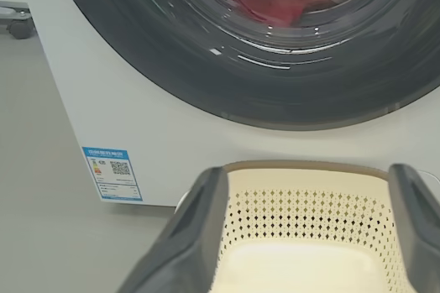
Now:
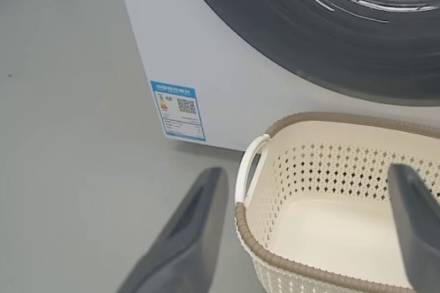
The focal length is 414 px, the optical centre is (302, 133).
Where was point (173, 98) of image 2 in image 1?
[106, 162]
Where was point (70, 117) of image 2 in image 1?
[2, 191]
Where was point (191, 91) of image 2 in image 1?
[123, 153]
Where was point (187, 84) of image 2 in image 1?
[119, 147]
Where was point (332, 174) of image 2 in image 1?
[268, 218]
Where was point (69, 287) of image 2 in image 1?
out of view
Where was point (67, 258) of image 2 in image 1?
out of view
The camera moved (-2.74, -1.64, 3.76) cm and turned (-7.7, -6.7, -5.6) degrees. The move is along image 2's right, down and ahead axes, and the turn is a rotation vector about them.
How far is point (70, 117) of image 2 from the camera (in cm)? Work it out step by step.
In image 1: (2, 191)
Lens distortion: too large to triangulate
Depth by eye ≈ 70.8 cm
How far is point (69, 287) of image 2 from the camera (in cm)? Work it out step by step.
In image 1: out of view, so can't triangulate
Depth by eye ≈ 49.7 cm
